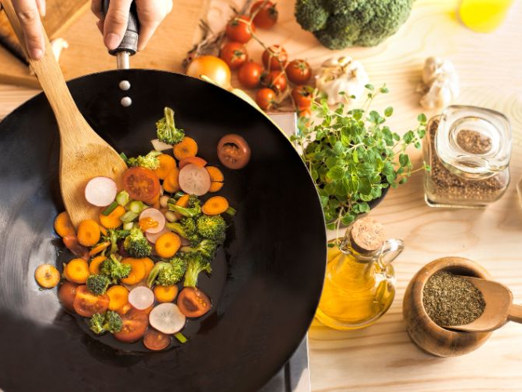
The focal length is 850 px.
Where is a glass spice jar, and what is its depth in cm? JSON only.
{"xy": [466, 157], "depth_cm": 86.4}
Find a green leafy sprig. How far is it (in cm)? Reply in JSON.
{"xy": [354, 156], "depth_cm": 81.1}
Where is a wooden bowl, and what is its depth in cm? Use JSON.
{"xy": [427, 325], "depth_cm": 80.7}
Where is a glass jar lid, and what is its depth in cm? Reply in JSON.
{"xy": [473, 141], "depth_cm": 87.8}
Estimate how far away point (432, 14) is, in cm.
103.8
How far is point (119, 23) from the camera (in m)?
0.785
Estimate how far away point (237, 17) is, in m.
1.000
